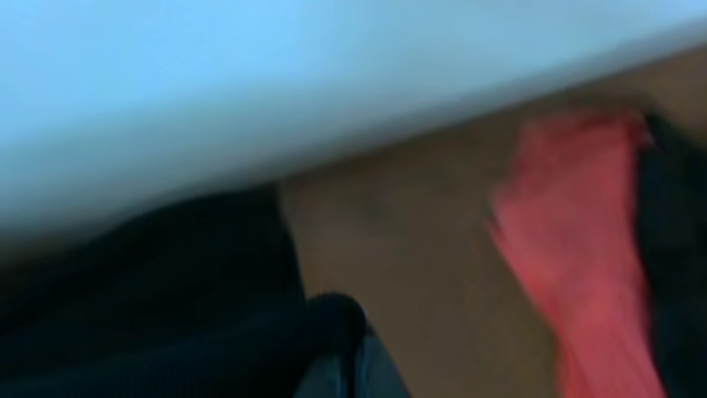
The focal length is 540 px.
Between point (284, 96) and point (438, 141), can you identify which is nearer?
point (284, 96)

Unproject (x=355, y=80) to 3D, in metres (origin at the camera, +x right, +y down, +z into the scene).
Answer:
(0.002, -0.107, 0.481)

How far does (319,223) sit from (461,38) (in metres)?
0.219

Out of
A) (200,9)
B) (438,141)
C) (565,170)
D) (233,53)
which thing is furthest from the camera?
(438,141)

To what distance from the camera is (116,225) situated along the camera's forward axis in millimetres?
577

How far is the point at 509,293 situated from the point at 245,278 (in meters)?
0.244

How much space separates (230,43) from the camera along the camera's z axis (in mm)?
413

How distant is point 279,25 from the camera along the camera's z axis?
41.1cm

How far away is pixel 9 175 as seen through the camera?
476mm

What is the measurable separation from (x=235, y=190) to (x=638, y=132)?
386 mm

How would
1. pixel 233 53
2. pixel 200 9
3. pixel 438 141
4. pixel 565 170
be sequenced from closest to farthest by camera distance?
pixel 200 9
pixel 233 53
pixel 565 170
pixel 438 141

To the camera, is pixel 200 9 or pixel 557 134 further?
pixel 557 134

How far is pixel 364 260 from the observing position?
507mm

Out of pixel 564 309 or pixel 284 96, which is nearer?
pixel 564 309

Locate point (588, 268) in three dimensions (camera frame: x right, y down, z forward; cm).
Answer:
(18.4, 5.4, 42.1)

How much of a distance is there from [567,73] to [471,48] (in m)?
0.123

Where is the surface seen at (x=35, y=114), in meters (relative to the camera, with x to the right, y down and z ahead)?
(-0.256, -0.068, 0.425)

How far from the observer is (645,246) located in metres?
0.412

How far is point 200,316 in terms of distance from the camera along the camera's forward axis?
0.504m

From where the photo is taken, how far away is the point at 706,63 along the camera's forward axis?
0.517m

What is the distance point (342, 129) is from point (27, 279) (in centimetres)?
37.4

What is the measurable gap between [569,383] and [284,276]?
0.260m

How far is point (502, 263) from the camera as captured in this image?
0.479 metres
